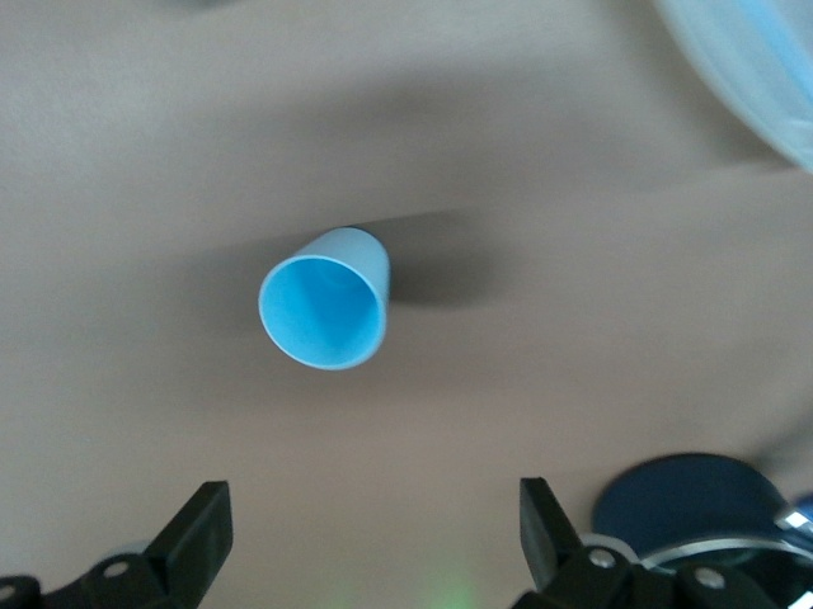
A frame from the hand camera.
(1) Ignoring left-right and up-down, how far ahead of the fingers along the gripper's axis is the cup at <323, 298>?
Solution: Approx. 20.7 cm
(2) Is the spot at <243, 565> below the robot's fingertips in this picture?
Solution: Yes
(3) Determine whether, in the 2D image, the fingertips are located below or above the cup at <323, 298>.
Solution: Below
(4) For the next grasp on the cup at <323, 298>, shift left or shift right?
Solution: Left
